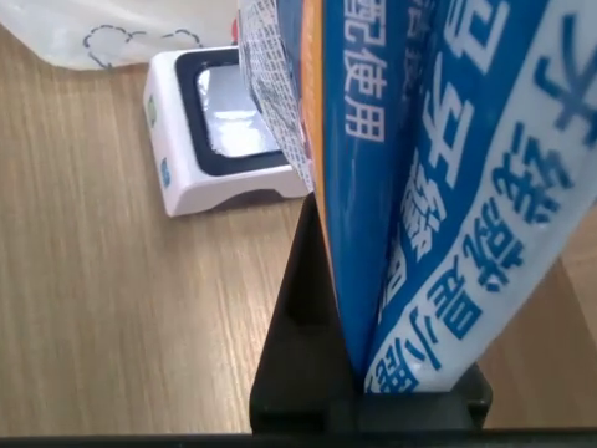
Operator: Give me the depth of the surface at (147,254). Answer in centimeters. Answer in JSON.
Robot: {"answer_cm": 26.0}
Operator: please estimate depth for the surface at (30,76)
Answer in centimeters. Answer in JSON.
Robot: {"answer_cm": 26.6}
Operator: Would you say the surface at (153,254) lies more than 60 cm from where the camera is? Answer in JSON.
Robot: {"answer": false}
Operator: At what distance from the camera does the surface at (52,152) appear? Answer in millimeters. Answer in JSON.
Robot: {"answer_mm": 258}
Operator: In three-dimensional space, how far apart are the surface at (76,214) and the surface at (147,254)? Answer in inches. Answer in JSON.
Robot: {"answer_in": 1.9}
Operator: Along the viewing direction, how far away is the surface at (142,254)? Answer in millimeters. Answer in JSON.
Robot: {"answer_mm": 259}
